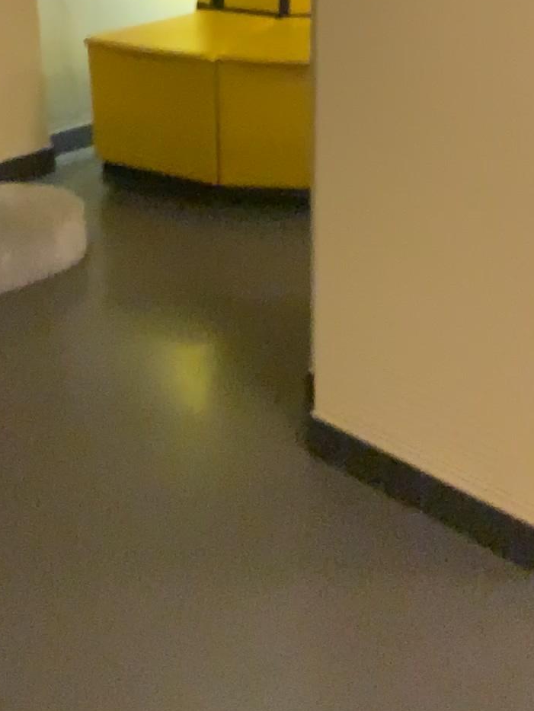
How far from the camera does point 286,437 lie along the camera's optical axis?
2.66m

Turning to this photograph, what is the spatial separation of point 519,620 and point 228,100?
210cm

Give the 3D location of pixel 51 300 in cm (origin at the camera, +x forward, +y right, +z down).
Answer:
(328, -58, -15)

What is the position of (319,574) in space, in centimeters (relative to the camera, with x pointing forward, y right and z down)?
(225, 9, 38)

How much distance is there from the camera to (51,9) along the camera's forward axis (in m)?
4.13

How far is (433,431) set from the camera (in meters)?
2.33

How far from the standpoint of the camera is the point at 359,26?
2106 millimetres

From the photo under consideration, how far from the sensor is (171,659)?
2.06m

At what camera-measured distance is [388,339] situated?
7.63 feet

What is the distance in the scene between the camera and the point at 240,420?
8.94ft

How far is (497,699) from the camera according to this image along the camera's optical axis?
1983 millimetres

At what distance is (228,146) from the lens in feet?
12.6

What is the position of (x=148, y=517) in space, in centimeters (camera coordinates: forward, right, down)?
(241, -23, 31)
